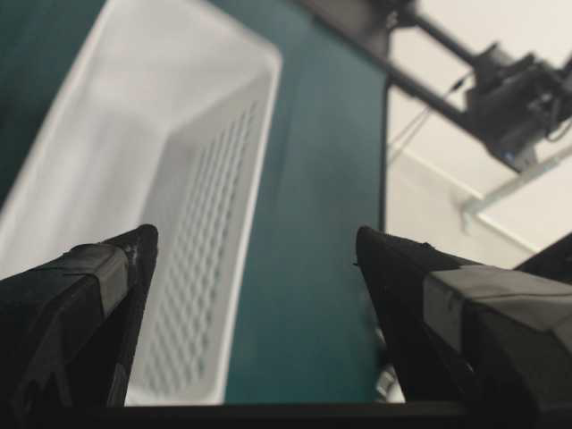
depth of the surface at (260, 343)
479 mm
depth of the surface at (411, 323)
136 mm
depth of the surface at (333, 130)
648 mm
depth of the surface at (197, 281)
385 mm
